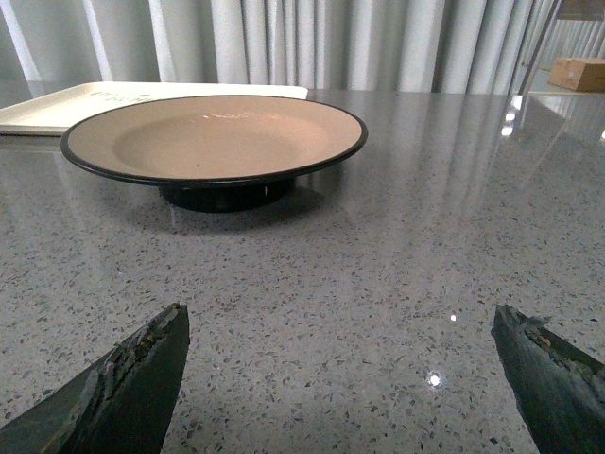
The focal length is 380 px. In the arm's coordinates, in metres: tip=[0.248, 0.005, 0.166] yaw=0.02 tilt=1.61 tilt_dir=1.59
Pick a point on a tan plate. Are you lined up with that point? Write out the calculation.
Tan plate: at (204, 141)
Spot straight below the gripper: (330, 445)
Gap right in the image ≈ -0.099 m
Gap up in the image ≈ 0.261 m
Image right, in the arm's axes = (cos(yaw), sin(yaw)) = (cos(0.02), sin(0.02)) = (1.000, 0.020)
Image up, in the arm's axes = (-sin(yaw), cos(yaw)) = (-0.020, 1.000)
Move = gap right × image right + gap up × image up = -0.099 × (1.000, 0.020) + 0.261 × (-0.020, 1.000) = (-0.104, 0.259) m
Target = tip + move = (0.248, 0.005) + (-0.104, 0.259) = (0.144, 0.264) m
Length of the move = √((-0.104)² + 0.259²) = 0.279 m
Lined up (within 0.02 m)? 0.279 ≥ 0.02, so no
